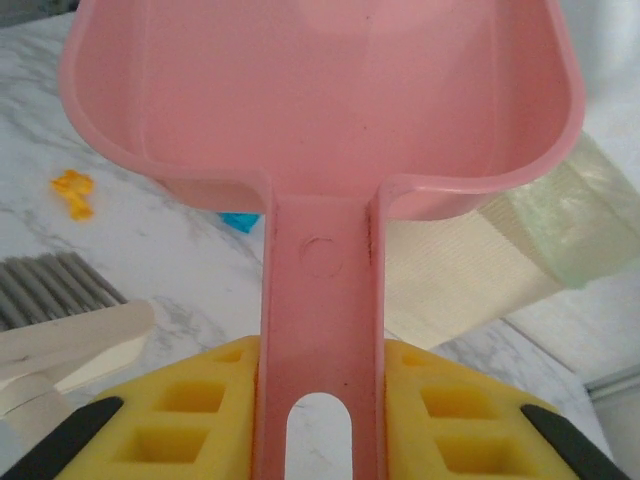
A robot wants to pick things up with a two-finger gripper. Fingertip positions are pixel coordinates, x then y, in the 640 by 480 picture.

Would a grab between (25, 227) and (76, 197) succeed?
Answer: No

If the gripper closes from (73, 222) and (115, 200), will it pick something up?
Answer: No

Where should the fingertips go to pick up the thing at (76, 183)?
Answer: [[36, 180], [102, 201]]

